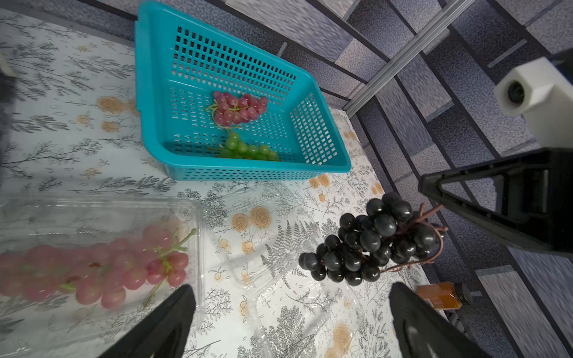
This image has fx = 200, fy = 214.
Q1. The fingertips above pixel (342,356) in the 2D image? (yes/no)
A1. yes

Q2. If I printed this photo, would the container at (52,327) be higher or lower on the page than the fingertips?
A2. lower

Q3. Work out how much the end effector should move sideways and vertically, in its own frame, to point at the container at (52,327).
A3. left 0.216 meters; down 0.109 meters

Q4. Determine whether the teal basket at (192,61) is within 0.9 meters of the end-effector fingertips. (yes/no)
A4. yes

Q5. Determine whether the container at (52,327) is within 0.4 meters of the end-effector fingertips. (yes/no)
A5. yes

